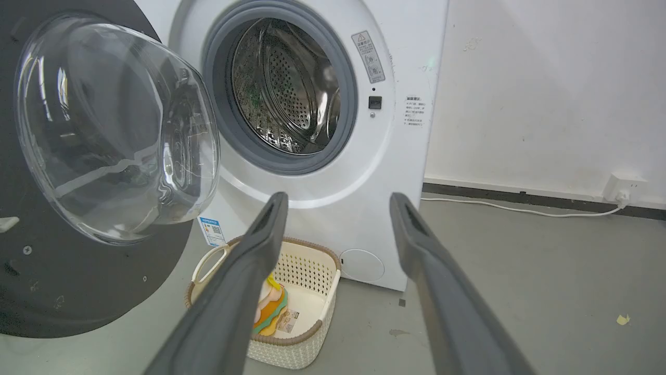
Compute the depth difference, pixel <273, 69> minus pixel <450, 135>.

About -18.0 cm

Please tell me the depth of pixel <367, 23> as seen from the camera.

About 38.6 cm

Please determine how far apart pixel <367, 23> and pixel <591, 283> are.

About 86.3 cm

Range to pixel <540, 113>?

About 80.2 cm

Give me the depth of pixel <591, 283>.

About 64.4 cm

